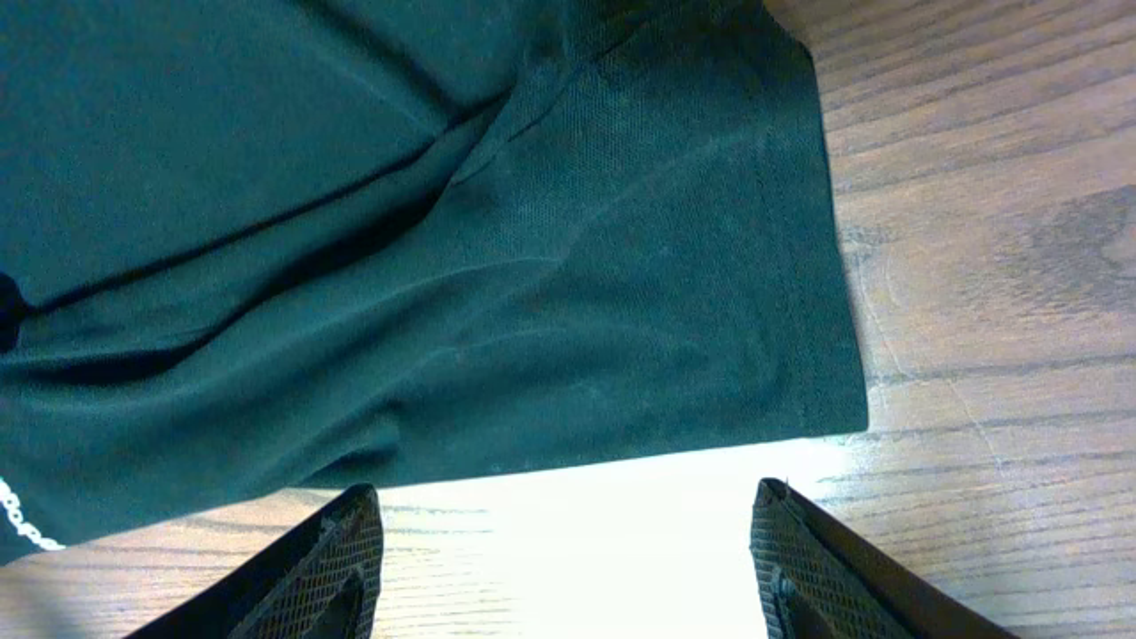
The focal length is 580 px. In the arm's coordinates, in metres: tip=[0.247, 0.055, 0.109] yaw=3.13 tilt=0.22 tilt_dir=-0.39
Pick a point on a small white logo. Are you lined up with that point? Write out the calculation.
Small white logo: at (38, 535)
Spot straight below the gripper: (635, 301)
Offset right in the picture ~ -0.326 m
Offset up in the picture ~ -0.162 m
Picture right, in the arm's axes = (cos(yaw), sin(yaw)) = (cos(3.13), sin(3.13)) = (-1.000, 0.012)
Picture up, in the arm's axes = (-sin(yaw), cos(yaw)) = (-0.012, -1.000)
Move = offset right * picture right + offset up * picture up = -0.326 * (-1.000, 0.012) + (-0.162) * (-0.012, -1.000) = (0.328, 0.158) m
Goal = tip + move = (0.247, 0.055) + (0.328, 0.158) = (0.575, 0.213) m
Length of the move = sqrt(0.328**2 + 0.158**2) = 0.364 m
Lined up (within 0.02 m)? 0.364 >= 0.02, so no
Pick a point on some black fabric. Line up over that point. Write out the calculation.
Black fabric: at (419, 242)
Spot straight below the gripper: (635, 301)
Offset right in the picture ~ -0.080 m
Offset up in the picture ~ 0.018 m
Picture right, in the arm's axes = (cos(yaw), sin(yaw)) = (cos(3.13), sin(3.13)) = (-1.000, 0.012)
Picture up, in the arm's axes = (-sin(yaw), cos(yaw)) = (-0.012, -1.000)
Move = offset right * picture right + offset up * picture up = -0.080 * (-1.000, 0.012) + 0.018 * (-0.012, -1.000) = (0.080, -0.019) m
Goal = tip + move = (0.247, 0.055) + (0.080, -0.019) = (0.327, 0.036) m
Length of the move = sqrt(0.080**2 + (-0.019)**2) = 0.082 m
Lined up before the move (within 0.02 m)? 0.082 >= 0.02, so no
